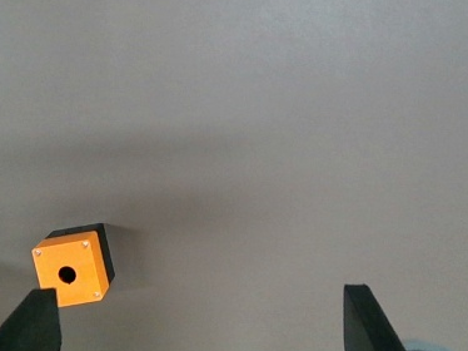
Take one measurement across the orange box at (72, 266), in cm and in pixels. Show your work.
Actual size ≈ 9.1 cm
Opposite edges: (67, 230), (79, 304)
Apparent size = √((79 − 67)² + (304 − 230)²) = 75 px
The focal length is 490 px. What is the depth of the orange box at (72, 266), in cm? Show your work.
Depth = focal length × actual size / apparent size = 490 × 9.1 / 75 = 59.5 cm
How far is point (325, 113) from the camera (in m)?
0.617
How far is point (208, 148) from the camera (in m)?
0.625
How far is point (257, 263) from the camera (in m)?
0.644
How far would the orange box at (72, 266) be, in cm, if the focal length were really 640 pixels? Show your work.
Depth = focal length × actual size / apparent size = 640 × 9.1 / 75 = 77.7 cm
